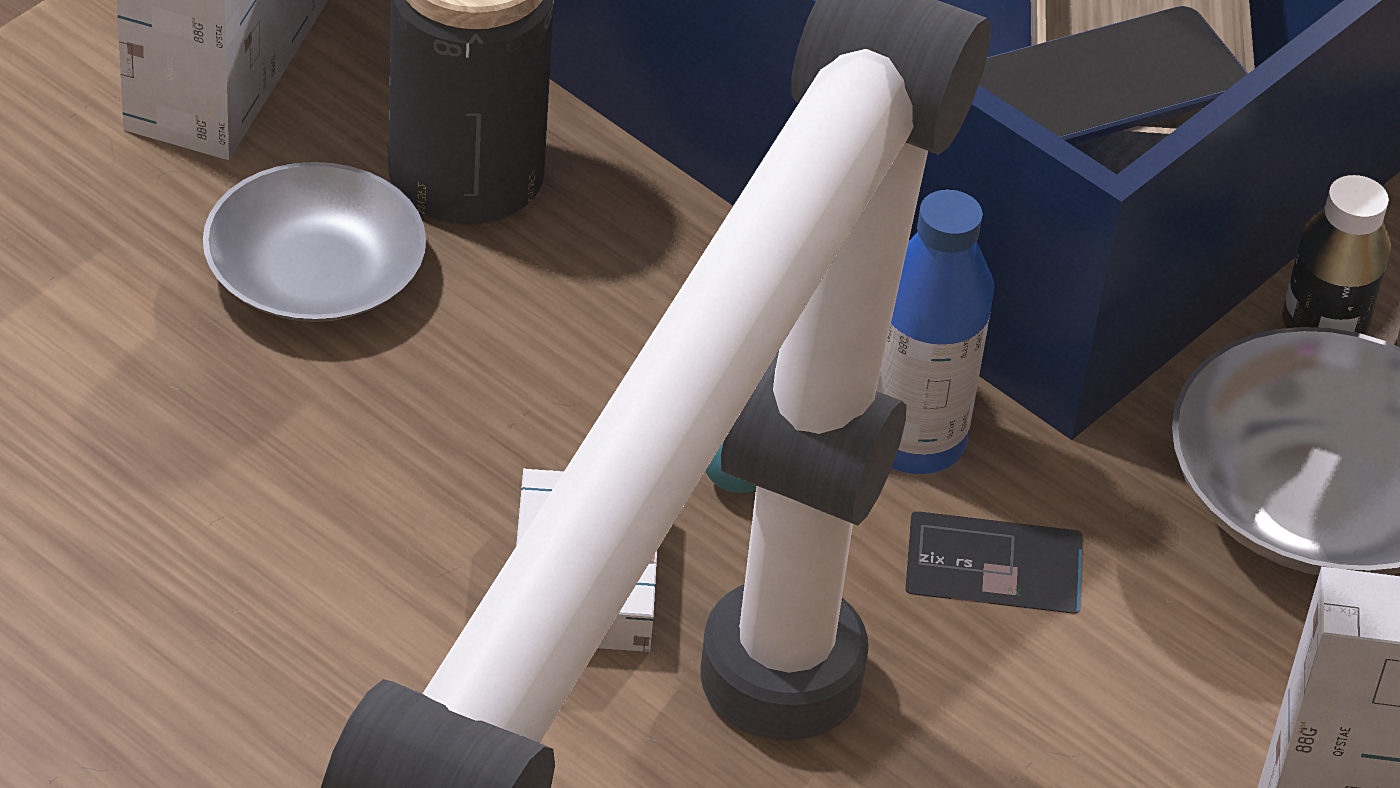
Distance between the point at (x=1087, y=516) and the phone @ (x=1116, y=74) please
1 foot
Estimate how far from the lens the bottle @ (x=1340, y=260) is.
6 feet
As seen in the photo, which lies farther from the camera: the point at (x=760, y=393) or the bowl @ (x=1298, y=447)?
the bowl @ (x=1298, y=447)
How long would a straight line from the point at (x=422, y=339) to the point at (x=760, y=393) be?
1 foot
depth of the point at (x=482, y=576)
6 feet
i need the depth for the phone @ (x=1116, y=74)
7 feet
